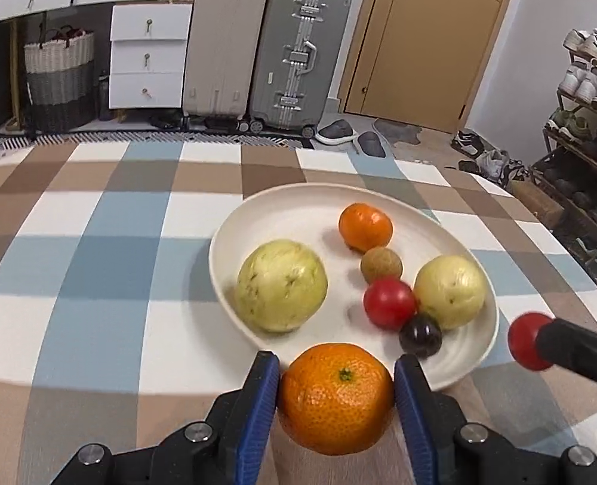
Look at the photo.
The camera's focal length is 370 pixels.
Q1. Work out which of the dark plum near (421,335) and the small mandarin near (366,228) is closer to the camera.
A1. dark plum

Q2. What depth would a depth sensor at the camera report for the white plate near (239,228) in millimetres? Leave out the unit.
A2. 290

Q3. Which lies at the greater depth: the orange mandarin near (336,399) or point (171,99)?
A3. point (171,99)

